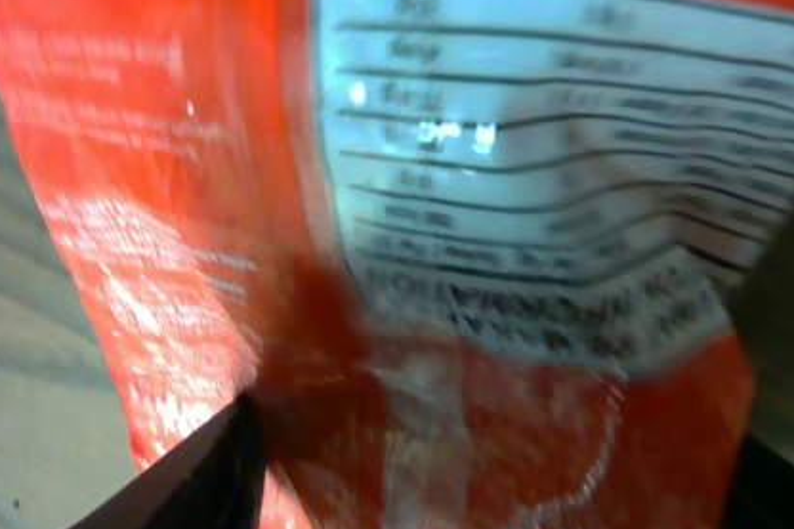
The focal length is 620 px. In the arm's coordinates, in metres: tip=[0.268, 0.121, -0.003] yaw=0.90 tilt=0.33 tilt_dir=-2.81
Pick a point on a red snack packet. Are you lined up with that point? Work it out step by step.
Red snack packet: at (428, 115)
Spot straight below the gripper: (439, 446)
Offset right in the picture: about 0.002 m
Offset up in the picture: about 0.052 m
Picture right, in the arm's axes = (cos(yaw), sin(yaw)) = (cos(0.90), sin(0.90)) = (0.622, 0.783)
Picture up, in the arm's axes = (-sin(yaw), cos(yaw)) = (-0.783, 0.622)
Move = offset right * picture right + offset up * picture up = 0.002 * (0.622, 0.783) + 0.052 * (-0.783, 0.622) = (-0.039, 0.034) m
New position = tip + move = (0.268, 0.121) + (-0.039, 0.034) = (0.229, 0.155) m
Distance to move = sqrt((-0.039)^2 + 0.034^2) = 0.052 m
Lined up (within 0.02 m)? 0.052 >= 0.02, so no
